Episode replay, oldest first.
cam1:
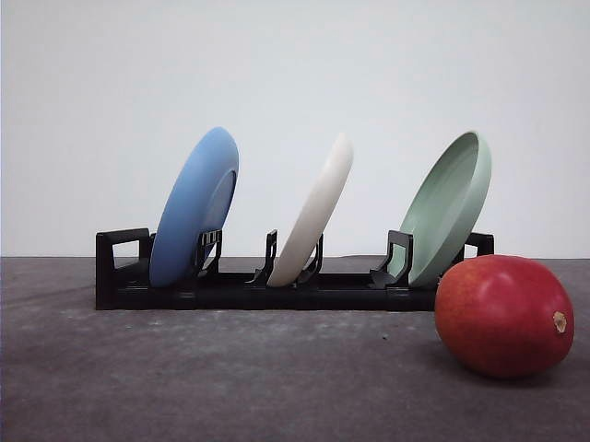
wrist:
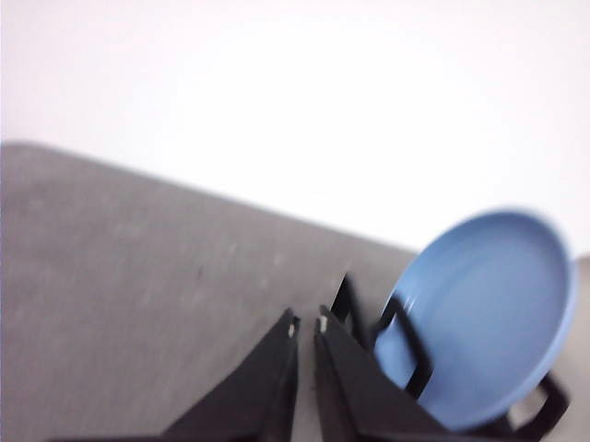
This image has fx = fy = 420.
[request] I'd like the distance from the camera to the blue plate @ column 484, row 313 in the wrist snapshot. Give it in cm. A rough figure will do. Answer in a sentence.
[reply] Relative to the camera, the blue plate @ column 484, row 313 in the wrist snapshot sits at a depth of 36 centimeters.
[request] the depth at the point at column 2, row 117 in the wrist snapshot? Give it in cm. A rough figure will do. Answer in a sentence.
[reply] The point at column 2, row 117 in the wrist snapshot is at a depth of 69 centimeters.
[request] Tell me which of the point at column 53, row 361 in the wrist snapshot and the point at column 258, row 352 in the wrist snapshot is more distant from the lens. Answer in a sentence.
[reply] Depth comparison of the point at column 53, row 361 in the wrist snapshot and the point at column 258, row 352 in the wrist snapshot: the farther is the point at column 53, row 361 in the wrist snapshot.
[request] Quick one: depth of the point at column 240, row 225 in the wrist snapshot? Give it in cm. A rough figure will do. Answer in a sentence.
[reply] From the lens, the point at column 240, row 225 in the wrist snapshot is about 64 centimeters away.
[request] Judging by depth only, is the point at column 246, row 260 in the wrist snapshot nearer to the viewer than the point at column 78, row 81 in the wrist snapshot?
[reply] yes
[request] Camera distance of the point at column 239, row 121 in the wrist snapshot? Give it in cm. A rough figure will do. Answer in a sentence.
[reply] The point at column 239, row 121 in the wrist snapshot sits 69 centimeters from the camera.
